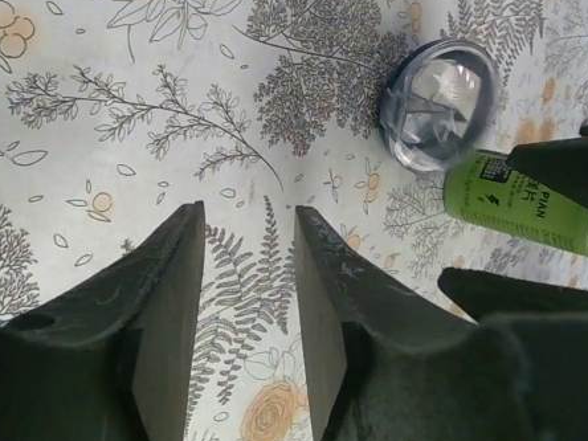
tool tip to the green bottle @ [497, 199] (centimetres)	24.2
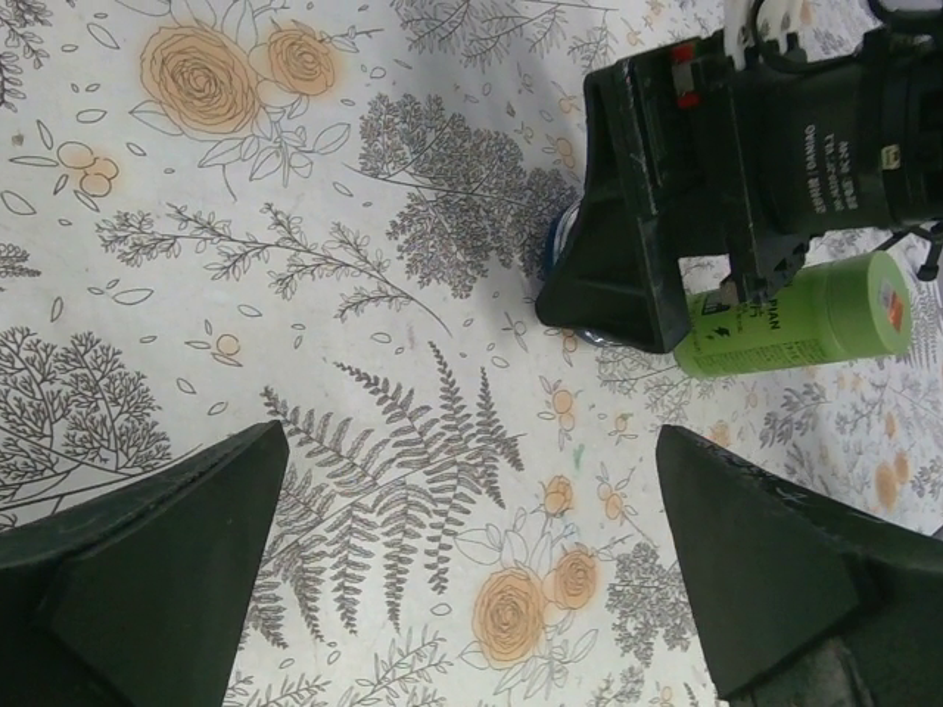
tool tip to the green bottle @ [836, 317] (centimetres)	22.4
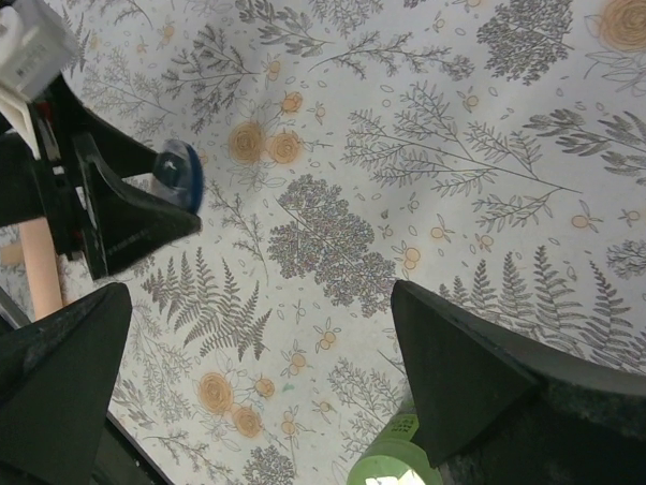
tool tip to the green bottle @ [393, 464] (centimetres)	16.3
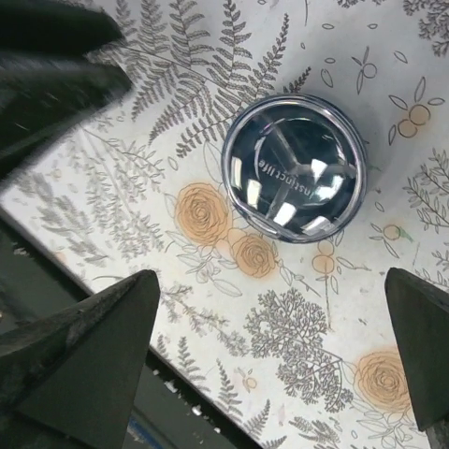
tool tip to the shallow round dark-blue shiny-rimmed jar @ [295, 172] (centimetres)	5.2
